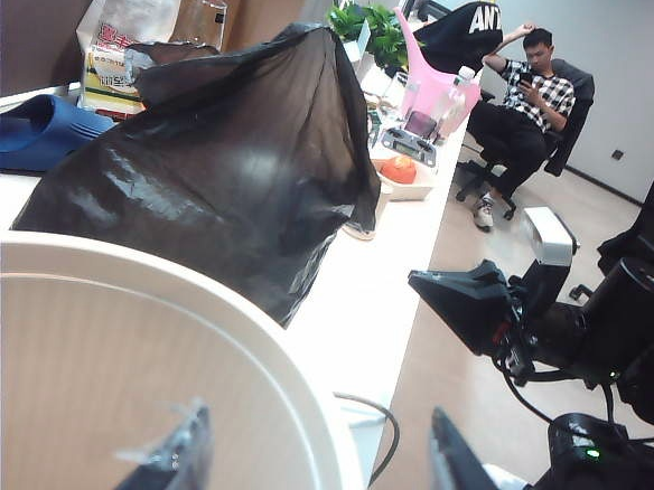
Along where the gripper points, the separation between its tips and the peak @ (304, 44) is 30.5 centimeters.
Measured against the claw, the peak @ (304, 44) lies left.
